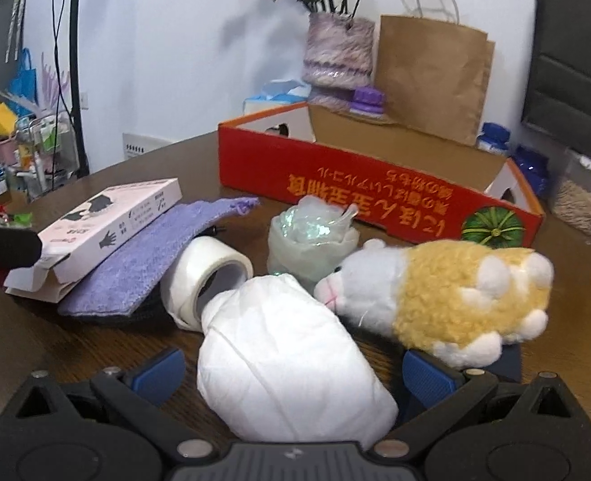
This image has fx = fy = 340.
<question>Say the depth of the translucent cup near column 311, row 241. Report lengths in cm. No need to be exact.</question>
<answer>20 cm</answer>
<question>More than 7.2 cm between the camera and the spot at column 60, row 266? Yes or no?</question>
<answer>Yes</answer>
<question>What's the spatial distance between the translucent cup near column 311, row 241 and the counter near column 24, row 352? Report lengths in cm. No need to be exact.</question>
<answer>20 cm</answer>
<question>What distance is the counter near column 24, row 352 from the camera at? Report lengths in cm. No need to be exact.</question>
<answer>15 cm</answer>
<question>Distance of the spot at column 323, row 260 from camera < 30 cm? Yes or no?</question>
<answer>Yes</answer>
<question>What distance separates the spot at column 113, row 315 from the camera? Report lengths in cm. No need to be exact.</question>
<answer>15 cm</answer>
